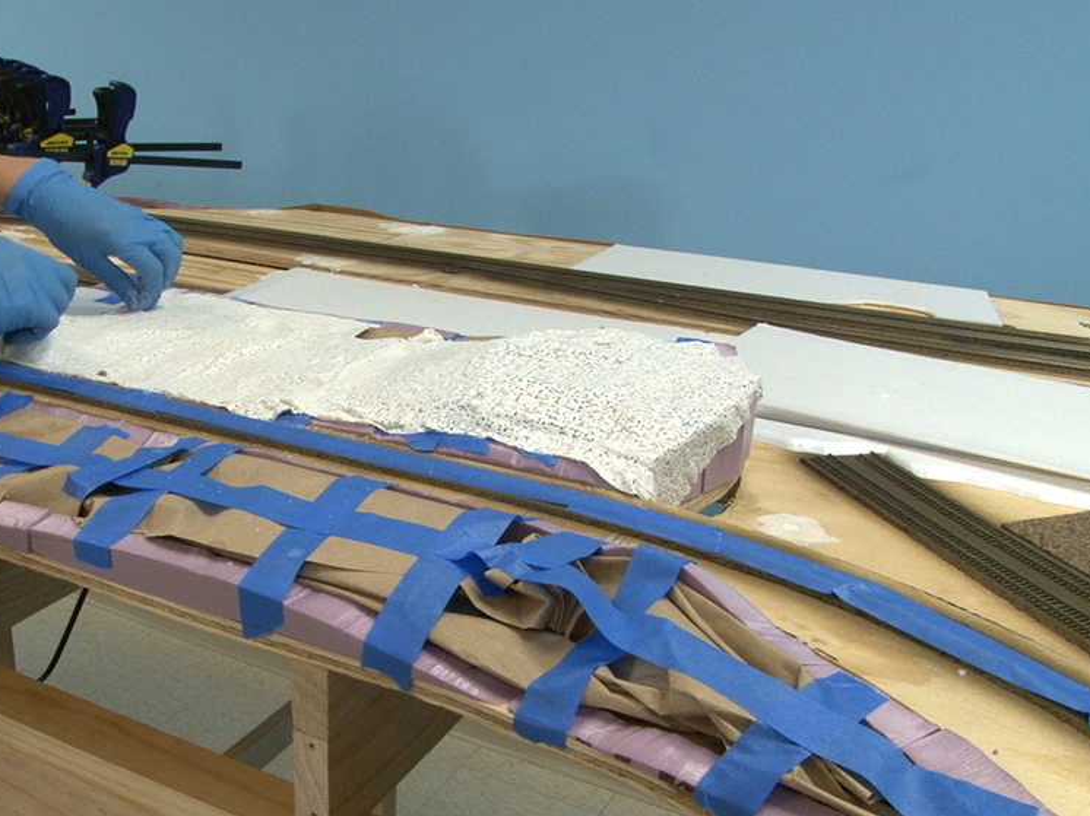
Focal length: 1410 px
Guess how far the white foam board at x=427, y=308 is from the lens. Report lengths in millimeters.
1509 mm
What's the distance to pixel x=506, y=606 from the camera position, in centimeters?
89.3 cm
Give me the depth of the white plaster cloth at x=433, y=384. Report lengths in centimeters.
113.5 cm
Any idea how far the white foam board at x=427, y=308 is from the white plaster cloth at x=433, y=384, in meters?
0.384 m
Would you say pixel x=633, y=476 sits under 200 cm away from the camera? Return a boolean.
true
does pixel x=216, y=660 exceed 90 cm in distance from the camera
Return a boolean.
true
